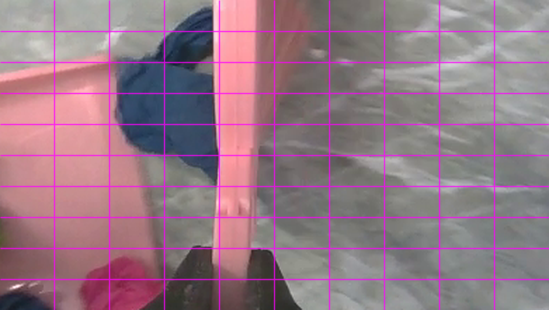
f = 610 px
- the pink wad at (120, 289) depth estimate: 25 cm
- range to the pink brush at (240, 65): 14 cm
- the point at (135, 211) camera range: 26 cm
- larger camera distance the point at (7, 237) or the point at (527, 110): the point at (7, 237)
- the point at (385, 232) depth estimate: 24 cm
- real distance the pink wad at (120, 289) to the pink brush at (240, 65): 15 cm
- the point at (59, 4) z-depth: 26 cm
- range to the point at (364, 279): 24 cm
